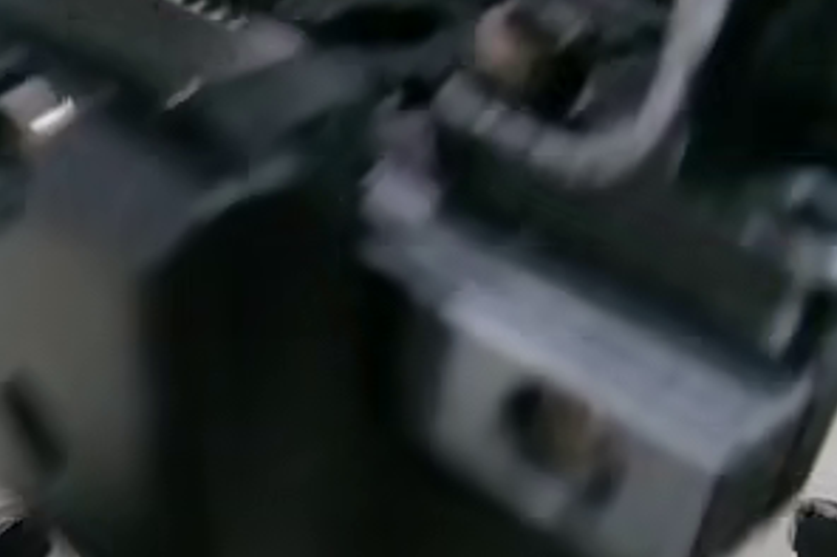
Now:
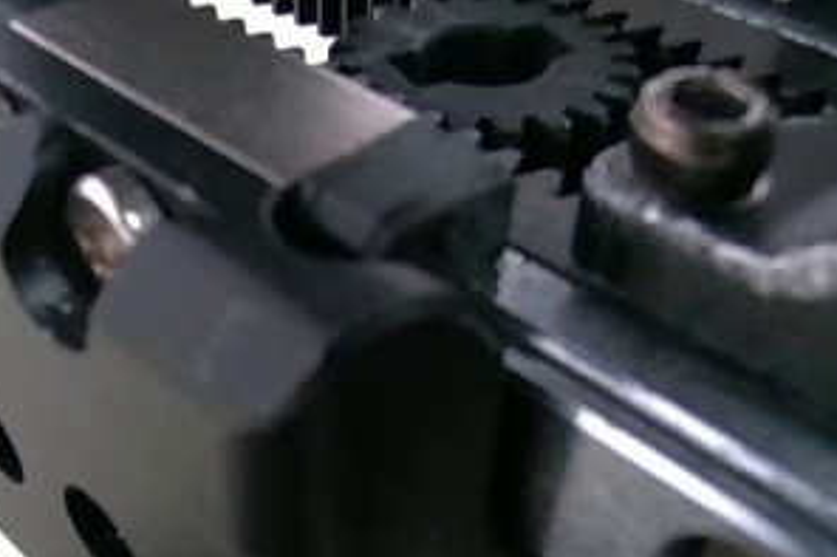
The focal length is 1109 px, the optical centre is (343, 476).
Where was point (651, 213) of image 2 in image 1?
[491, 119]
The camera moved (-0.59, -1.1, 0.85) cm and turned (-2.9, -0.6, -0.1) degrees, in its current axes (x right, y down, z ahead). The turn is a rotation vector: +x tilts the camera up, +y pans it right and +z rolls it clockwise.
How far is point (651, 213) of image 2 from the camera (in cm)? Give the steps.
In image 1: (491, 119)
Lens distortion: small
Without the rotation = (491, 119) rotated by (2.9, 0.6, 0.1) degrees = (506, 56)
Disparity in y = 56 - 213 = -157 px
Pixels from centre = 56 - 476 = -420 px
Depth = (focal length × move down - pixels from centre × move ahead) / disparity = (1109 × (-1.1) - (-420) × 0.85) / (-157) = (-1219.9 - (-357)) / (-157) = -862.9 / (-157) = 5.5 cm
